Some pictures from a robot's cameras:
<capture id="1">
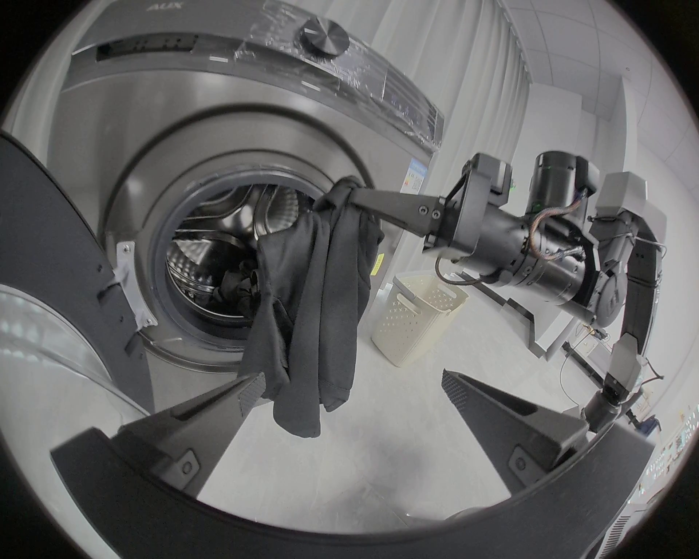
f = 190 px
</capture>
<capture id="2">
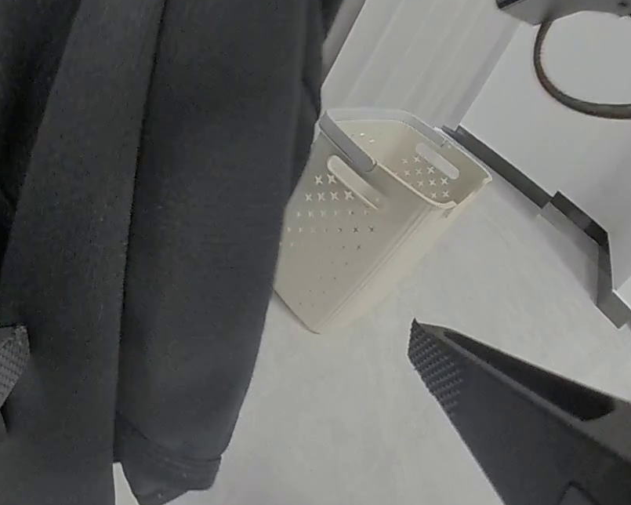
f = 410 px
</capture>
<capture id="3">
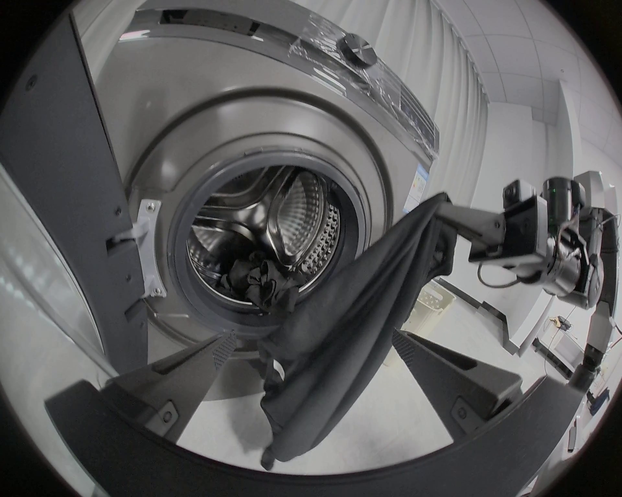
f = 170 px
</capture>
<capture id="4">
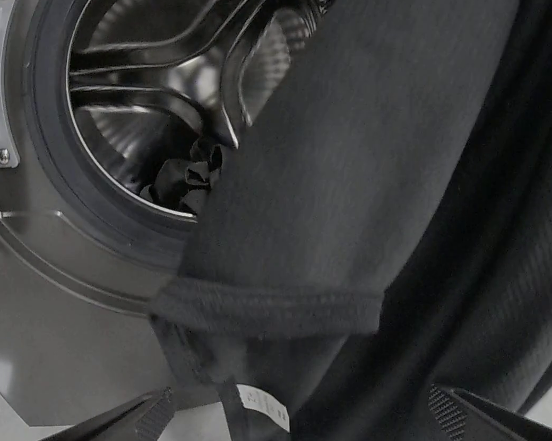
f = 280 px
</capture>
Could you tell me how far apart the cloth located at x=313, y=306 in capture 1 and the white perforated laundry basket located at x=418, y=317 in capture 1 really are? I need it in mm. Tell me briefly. Looks like 589 millimetres.
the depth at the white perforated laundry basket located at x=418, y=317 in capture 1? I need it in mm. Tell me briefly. 665 millimetres.
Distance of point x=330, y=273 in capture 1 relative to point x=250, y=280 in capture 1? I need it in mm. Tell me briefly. It's about 344 millimetres.
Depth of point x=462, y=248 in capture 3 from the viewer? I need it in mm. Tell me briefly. It's about 1735 millimetres away.
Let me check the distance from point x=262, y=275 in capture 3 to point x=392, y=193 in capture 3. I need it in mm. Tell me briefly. About 344 millimetres, straight-line.
